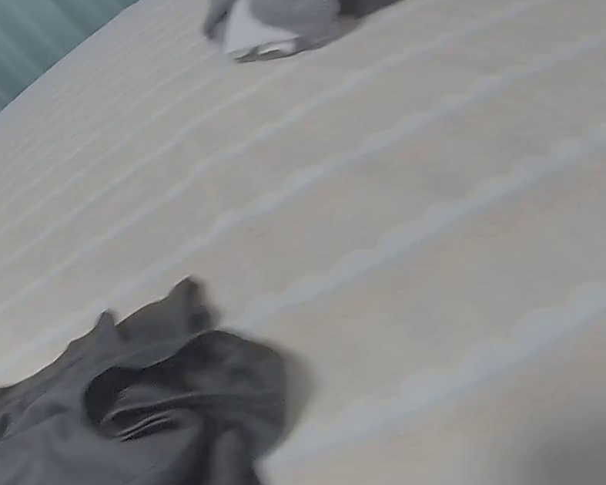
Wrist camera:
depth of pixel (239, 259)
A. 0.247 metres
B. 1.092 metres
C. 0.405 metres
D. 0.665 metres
A
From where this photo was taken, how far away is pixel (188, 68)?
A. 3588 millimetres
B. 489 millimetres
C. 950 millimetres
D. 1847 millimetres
B
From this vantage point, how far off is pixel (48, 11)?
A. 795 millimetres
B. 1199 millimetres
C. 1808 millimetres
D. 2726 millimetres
B
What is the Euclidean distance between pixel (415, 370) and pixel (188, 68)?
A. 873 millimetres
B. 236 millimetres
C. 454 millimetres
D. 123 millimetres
C
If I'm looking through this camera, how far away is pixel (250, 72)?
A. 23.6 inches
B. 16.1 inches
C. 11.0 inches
B
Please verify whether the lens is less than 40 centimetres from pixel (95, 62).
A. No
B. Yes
A
